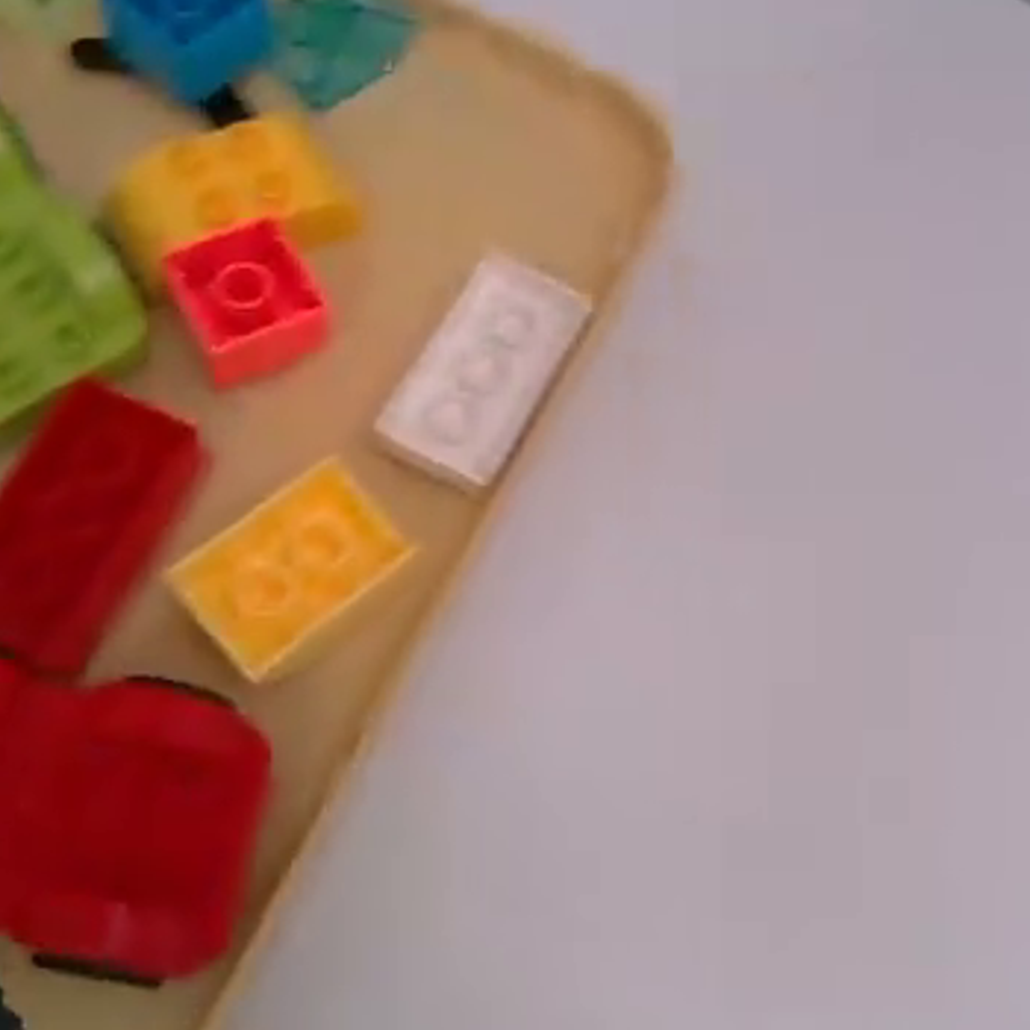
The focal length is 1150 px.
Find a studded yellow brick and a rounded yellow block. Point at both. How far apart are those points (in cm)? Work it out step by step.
Studded yellow brick: at (289, 566), depth ~ 26.2 cm
Rounded yellow block: at (233, 186), depth ~ 29.7 cm
Difference across the image ~ 10.2 cm
Depth difference = 29.7 - 26.2 = 3.5 cm
Straight-line distance = sqrt(difference across the image**2 + depth difference**2) = sqrt(10.2**2 + 3.5**2) = 10.8 cm
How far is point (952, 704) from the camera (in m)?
0.304
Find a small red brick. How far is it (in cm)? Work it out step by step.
Pixel: (245, 301)
Opposite edges: (215, 235), (281, 366)
Span in pixels = sqrt((281 - 215)**2 + (366 - 235)**2) = 147 px
True span ~ 3.7 cm
Depth = focal length * true span / span in pixels = 1150 * 3.7 / 147 = 28.9 cm
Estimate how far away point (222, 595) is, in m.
0.257
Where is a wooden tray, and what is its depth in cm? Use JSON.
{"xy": [619, 142], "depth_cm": 34.5}
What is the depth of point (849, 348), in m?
0.337
